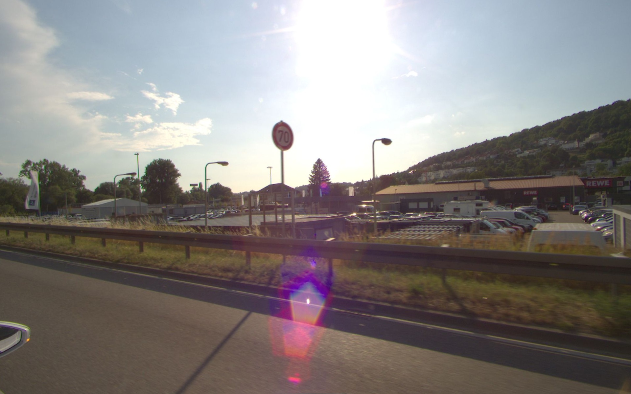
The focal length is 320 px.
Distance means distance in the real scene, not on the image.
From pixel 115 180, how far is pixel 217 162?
988cm

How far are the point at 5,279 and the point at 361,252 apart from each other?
7318 millimetres

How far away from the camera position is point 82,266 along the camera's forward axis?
807cm

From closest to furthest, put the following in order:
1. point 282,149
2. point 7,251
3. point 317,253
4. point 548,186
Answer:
point 317,253
point 282,149
point 7,251
point 548,186

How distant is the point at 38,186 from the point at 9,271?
35.8 m

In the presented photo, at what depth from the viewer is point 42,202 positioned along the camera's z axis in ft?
117

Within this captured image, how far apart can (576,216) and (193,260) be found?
61.3 metres

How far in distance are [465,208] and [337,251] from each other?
3738cm

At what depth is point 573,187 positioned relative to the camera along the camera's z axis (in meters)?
71.8

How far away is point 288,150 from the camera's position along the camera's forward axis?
7.16 meters

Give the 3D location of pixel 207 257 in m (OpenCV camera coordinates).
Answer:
(-2.77, 1.35, 8.25)

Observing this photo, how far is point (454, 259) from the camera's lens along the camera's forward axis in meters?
4.58

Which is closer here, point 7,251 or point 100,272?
point 100,272

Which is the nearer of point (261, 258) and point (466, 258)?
point (466, 258)

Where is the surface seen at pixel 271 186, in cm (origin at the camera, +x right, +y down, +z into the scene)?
(-868, -315, 6321)

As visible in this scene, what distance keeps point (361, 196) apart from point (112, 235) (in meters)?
55.5

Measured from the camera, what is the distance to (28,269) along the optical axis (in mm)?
7791

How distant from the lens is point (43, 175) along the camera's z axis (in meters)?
35.4

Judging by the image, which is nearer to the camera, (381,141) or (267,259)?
(267,259)

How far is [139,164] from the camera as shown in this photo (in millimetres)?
44457

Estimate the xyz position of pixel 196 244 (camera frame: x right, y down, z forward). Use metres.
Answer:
(-2.72, 0.90, 7.31)

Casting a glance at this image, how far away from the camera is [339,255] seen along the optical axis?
5.46 m

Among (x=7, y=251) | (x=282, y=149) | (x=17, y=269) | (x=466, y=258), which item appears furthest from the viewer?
(x=7, y=251)
